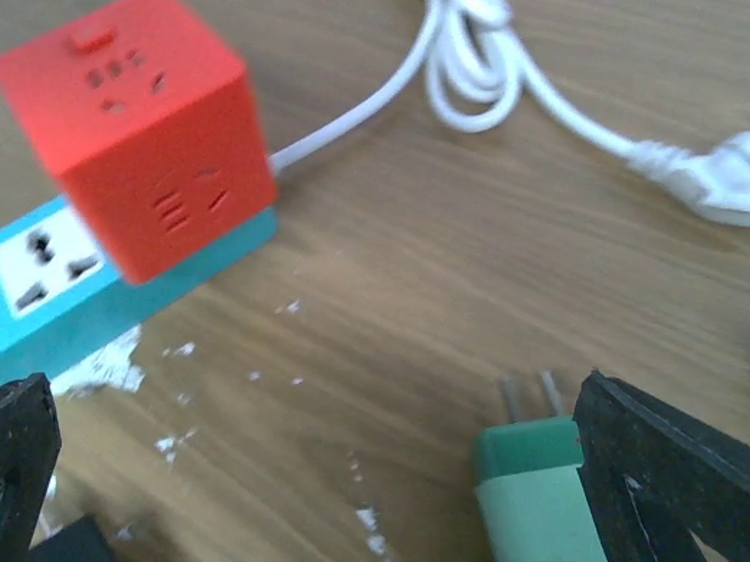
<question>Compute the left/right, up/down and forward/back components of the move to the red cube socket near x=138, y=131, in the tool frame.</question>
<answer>left by 45 millimeters; up by 28 millimeters; forward by 67 millimeters</answer>
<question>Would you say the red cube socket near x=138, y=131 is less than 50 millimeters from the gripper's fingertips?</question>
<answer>nope</answer>
